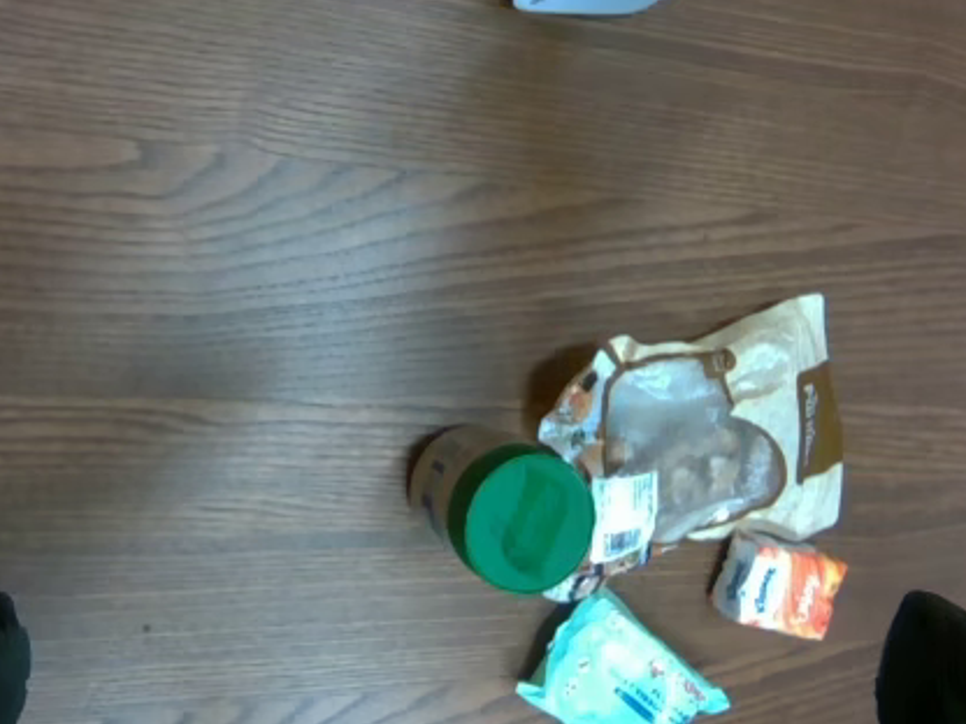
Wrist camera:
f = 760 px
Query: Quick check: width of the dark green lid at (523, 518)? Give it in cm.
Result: It's about 6.6 centimeters across.
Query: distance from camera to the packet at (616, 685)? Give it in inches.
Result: Depth: 17.1 inches.
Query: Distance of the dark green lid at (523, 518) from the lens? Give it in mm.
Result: Around 338 millimeters.
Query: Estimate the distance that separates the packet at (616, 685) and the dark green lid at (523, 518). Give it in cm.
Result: Just about 16.6 centimeters.
